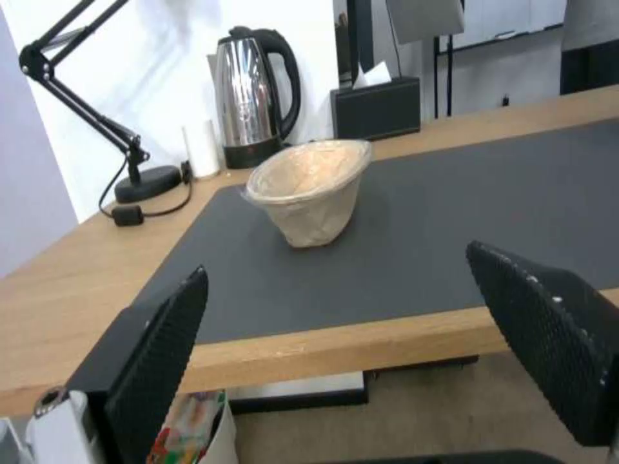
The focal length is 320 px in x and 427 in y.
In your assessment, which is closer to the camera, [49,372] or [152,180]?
[49,372]

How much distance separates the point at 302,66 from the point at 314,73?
0.034 metres

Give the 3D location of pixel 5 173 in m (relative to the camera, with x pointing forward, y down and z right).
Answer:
(0.803, -0.122, -0.797)

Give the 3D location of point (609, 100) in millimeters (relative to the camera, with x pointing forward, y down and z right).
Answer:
(665, -218, 643)

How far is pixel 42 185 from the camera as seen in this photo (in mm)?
883

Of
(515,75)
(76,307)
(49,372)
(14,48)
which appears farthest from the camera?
(515,75)

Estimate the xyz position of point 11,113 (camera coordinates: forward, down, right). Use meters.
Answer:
(0.815, -0.243, -0.792)

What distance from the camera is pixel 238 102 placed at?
678 mm

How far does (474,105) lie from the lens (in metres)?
2.608

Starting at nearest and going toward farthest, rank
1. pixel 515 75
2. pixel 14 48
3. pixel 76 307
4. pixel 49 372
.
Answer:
pixel 49 372 → pixel 76 307 → pixel 14 48 → pixel 515 75

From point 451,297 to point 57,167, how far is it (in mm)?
1119

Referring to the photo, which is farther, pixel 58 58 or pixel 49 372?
pixel 58 58

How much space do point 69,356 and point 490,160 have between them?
0.543m

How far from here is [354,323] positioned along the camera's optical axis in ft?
0.733

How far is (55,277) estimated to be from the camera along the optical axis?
1.322 ft

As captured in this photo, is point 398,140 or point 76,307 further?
point 398,140

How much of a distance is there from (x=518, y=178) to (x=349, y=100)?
0.390m

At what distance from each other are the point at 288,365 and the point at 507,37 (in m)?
2.828

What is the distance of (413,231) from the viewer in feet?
1.072

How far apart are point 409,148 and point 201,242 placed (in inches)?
16.34

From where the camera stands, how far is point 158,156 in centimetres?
88.2

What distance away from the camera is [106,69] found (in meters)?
0.819

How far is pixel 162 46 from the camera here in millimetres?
797
